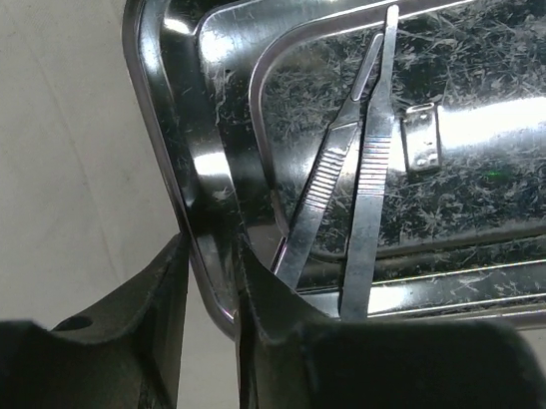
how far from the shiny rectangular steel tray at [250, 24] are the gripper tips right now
0.077 metres
